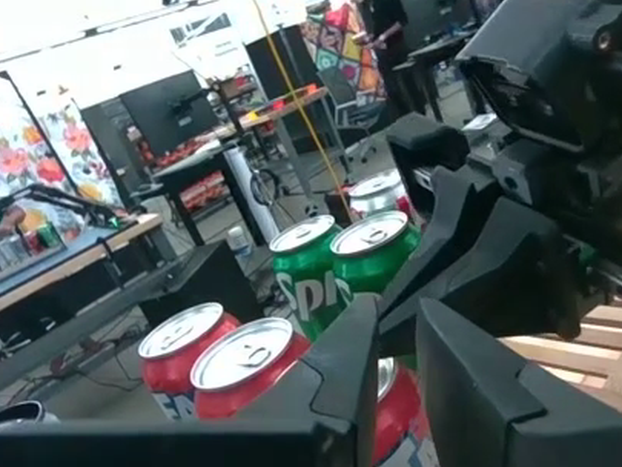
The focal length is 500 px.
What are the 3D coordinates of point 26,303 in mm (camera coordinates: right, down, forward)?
(-1462, 361, 2687)

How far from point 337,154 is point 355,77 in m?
0.98

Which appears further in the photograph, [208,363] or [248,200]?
[248,200]

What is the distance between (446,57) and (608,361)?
13.961ft

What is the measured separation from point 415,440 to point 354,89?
17.422ft

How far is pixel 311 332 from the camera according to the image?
0.39 metres

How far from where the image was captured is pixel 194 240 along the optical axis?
3.34 meters

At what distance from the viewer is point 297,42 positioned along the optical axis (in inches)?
194.55

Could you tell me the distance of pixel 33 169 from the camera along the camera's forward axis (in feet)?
11.22

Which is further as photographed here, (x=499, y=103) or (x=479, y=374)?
(x=499, y=103)

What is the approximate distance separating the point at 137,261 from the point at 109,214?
383mm

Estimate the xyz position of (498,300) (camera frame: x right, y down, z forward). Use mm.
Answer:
(71, 25, 183)

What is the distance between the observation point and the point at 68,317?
9.107ft

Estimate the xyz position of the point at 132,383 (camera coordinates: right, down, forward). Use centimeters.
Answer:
(-96.2, 81.5, 278.8)

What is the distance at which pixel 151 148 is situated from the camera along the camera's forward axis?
310.3 centimetres

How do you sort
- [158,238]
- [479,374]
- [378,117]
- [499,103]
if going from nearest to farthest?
[479,374] → [499,103] → [158,238] → [378,117]

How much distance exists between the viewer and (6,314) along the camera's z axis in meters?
2.66

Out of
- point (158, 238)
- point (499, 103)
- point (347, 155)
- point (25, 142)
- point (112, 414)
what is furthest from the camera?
point (347, 155)

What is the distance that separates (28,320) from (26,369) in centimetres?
26.5

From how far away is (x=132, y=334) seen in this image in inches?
113.11

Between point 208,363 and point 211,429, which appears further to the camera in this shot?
point 208,363

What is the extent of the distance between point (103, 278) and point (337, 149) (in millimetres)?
2686

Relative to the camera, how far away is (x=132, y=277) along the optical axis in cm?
283.3
